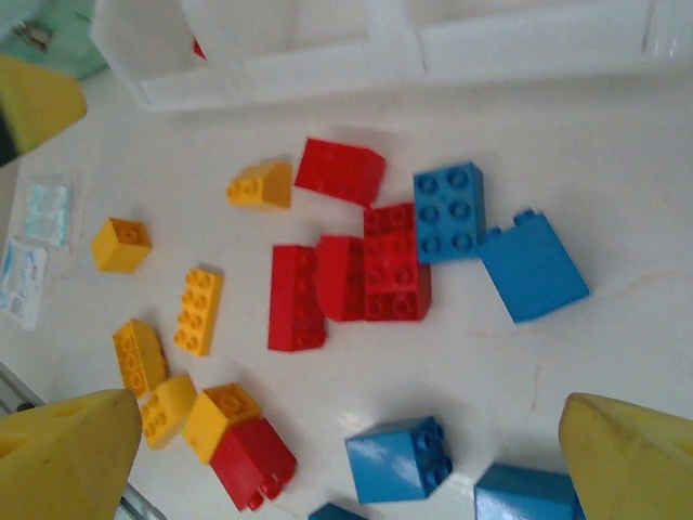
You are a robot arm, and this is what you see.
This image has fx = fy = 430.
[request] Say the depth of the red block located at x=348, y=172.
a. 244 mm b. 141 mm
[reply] a
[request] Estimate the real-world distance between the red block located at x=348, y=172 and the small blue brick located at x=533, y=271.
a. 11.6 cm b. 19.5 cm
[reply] a
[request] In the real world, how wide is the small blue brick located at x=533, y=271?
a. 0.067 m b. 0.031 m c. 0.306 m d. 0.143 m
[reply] b
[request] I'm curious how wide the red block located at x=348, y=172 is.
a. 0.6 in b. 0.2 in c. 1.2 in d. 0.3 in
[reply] c
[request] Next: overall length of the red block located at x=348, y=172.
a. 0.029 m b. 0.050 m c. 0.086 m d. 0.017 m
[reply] b
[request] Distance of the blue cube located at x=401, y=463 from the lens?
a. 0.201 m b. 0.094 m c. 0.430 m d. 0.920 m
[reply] a
